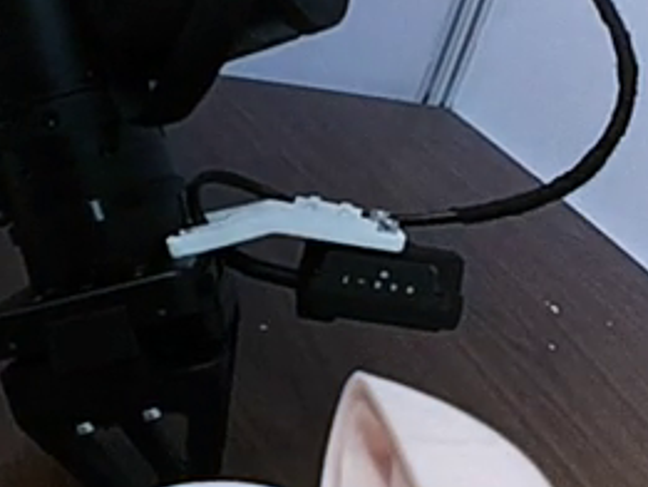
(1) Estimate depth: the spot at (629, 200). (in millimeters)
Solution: About 761 millimeters
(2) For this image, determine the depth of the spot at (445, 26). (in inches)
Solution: About 37.0 inches
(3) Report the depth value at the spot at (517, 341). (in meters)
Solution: About 0.518 meters
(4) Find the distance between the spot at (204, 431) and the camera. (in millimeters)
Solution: About 249 millimeters
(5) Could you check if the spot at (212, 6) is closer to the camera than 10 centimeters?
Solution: No
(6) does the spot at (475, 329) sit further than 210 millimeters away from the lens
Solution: Yes
